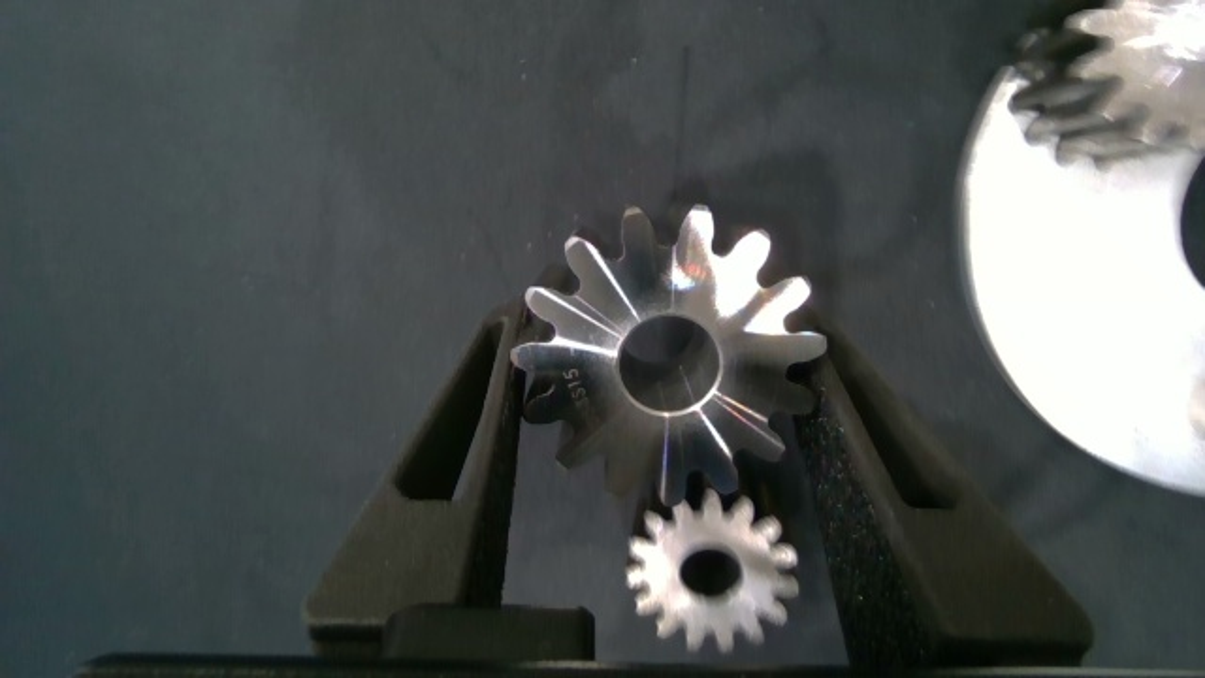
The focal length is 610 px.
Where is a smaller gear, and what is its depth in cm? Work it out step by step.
Position in the image: (712, 571)
Endpoints: (636, 603), (788, 546)
Size in the image = sqrt((788 - 636)**2 + (603 - 546)**2) = 162 px
Physical size ~ 4.1 cm
Distance = focal length * physical size / size in the image = 610 * 4.1 / 162 = 15.4 cm
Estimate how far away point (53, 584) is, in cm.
21.2
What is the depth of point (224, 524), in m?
0.198
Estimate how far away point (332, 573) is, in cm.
6.7
